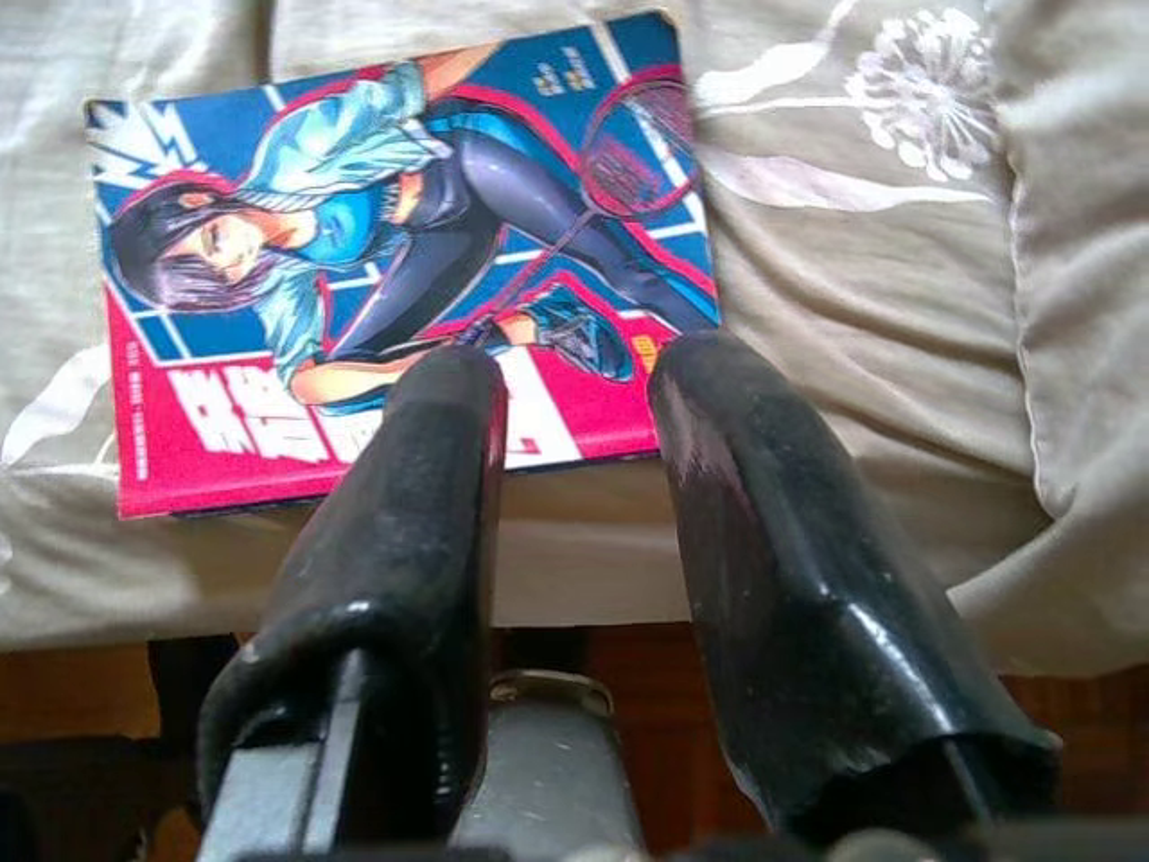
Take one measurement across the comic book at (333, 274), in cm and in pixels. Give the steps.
Physical size ≈ 20.4 cm
Edges: (106, 304), (704, 226)
Size in pixels = √((704 − 106)² + (304 − 226)²) = 603 px
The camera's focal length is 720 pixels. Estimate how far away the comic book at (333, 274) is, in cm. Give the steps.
Distance from the camera = focal length × physical size / size in pixels = 720 × 20.4 / 603 = 24.4 cm
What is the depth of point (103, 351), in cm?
25.3
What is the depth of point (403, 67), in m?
0.245
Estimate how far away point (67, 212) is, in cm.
25.8
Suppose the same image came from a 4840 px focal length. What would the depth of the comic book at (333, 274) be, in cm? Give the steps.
Distance from the camera = focal length × physical size / size in pixels = 4840 × 20.4 / 603 = 163.7 cm
